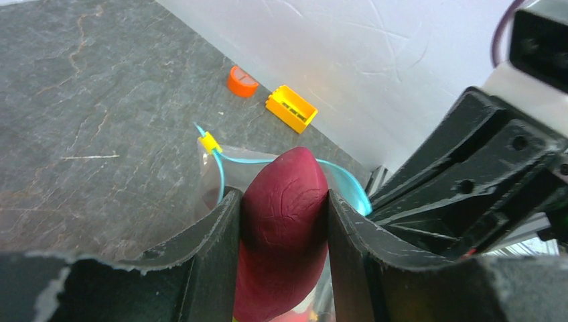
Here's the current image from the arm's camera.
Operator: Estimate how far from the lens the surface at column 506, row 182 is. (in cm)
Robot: 15.5 centimeters.
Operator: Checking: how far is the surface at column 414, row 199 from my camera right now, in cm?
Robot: 16.2 centimeters.
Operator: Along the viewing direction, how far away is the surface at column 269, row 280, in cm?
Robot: 13.8 centimeters.
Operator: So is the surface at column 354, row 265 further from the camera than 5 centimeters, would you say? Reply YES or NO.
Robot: YES.
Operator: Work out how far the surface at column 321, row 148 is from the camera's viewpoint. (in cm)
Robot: 63.4 centimeters.
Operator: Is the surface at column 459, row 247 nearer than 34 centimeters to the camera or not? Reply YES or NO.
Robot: YES.
